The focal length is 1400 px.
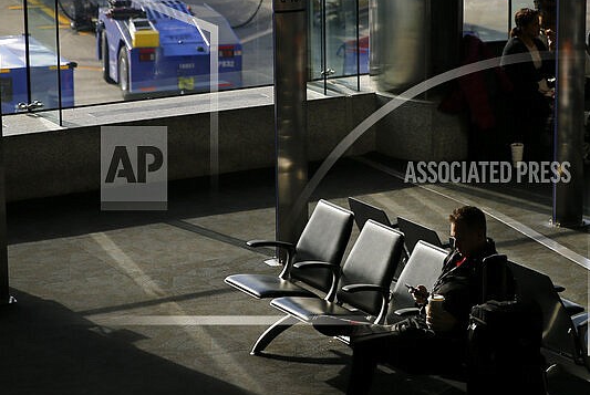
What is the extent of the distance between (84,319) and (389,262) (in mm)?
2234

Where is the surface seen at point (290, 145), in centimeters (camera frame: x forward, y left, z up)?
(1002, 3, 37)

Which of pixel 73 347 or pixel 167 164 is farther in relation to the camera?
pixel 167 164

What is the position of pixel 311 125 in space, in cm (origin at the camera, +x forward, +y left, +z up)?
(1313, -16, 68)

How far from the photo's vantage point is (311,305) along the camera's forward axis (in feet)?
26.3

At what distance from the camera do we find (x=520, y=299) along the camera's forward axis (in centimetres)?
673

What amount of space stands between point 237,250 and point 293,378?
2745 mm

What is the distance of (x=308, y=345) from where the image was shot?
27.7 ft

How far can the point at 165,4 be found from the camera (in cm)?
1279

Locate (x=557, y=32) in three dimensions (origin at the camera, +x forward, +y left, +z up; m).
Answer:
(10.54, -1.99, 1.25)

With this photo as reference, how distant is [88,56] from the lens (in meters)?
12.6

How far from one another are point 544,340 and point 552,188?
4.72 m

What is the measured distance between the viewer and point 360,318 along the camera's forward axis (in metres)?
7.87

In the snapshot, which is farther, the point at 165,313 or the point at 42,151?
the point at 42,151

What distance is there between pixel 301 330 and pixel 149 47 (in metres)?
4.96

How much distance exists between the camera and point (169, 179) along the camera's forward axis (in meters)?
12.6

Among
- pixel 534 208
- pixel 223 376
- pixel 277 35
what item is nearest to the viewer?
pixel 223 376

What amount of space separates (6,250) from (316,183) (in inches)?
155

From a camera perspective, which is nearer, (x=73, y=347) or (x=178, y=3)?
(x=73, y=347)

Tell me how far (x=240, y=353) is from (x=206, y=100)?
503 cm

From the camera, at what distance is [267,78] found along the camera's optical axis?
13538mm

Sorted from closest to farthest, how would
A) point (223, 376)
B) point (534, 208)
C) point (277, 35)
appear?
point (223, 376), point (277, 35), point (534, 208)

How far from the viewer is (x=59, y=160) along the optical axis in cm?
1210
